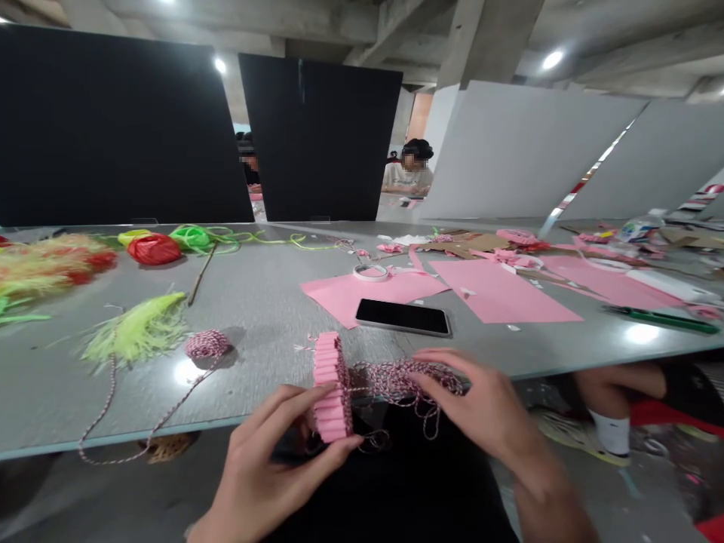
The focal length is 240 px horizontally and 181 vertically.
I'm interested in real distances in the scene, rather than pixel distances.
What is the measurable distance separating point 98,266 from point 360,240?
0.72m

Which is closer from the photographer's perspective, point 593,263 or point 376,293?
point 376,293

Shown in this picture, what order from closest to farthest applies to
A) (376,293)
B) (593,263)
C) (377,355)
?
(377,355) → (376,293) → (593,263)

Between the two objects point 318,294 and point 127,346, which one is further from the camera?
point 318,294

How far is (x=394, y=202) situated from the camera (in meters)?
1.57

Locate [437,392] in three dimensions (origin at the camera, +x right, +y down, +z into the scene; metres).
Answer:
(0.081, 0.174, 0.263)

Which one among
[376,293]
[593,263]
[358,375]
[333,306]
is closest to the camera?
[358,375]

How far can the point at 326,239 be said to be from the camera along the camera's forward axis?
833 millimetres

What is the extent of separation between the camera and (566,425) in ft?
3.44

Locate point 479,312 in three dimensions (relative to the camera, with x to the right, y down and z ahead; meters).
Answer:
(0.240, 0.112, 0.506)

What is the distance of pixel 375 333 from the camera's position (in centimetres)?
41.9

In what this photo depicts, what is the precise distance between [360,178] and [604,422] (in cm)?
152.2

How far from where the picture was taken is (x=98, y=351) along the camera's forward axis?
335 mm

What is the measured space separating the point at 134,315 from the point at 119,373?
13.1 cm

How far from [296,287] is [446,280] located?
1.219 feet

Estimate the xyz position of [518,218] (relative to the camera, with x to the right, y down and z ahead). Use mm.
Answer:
(852, -385, 1357)

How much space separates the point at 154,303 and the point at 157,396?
0.23 meters

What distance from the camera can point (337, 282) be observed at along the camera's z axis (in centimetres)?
56.9

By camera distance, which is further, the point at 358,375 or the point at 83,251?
the point at 83,251

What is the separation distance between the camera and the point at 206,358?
329 mm

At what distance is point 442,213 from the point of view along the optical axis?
1274 mm

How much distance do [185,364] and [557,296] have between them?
0.78 metres

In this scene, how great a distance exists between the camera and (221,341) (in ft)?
1.10
